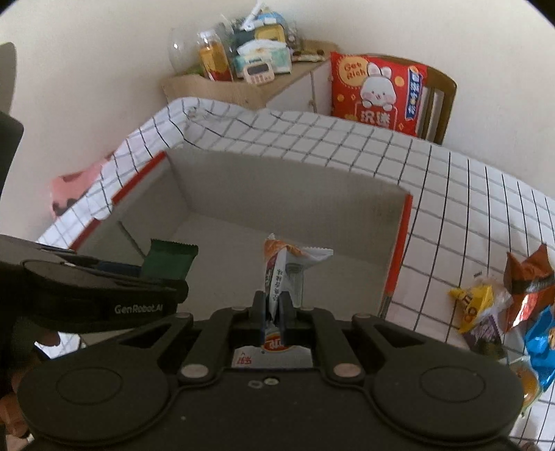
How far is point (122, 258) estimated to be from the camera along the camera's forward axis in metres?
0.261

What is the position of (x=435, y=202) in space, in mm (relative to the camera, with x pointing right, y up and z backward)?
(224, 47, -300)

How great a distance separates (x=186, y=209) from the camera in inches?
13.45

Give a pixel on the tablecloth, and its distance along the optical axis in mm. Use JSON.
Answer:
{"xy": [451, 194], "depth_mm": 304}

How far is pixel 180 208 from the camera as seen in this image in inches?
13.02

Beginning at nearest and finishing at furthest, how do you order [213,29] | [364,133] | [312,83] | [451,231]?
[451,231]
[364,133]
[213,29]
[312,83]

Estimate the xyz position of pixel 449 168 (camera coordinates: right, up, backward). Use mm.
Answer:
(288, 111, -338)

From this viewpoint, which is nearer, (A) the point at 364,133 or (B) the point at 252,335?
(B) the point at 252,335

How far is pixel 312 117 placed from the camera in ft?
1.572

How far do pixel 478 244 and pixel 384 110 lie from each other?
69.3 centimetres

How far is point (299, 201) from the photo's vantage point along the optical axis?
247 mm

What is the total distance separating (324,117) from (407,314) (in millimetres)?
403

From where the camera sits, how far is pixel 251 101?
525 mm

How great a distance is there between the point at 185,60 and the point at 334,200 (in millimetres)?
609

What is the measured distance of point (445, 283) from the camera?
230 mm

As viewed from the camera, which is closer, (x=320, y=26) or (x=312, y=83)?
(x=312, y=83)

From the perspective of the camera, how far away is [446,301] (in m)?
0.218

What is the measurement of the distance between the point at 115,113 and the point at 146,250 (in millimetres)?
484
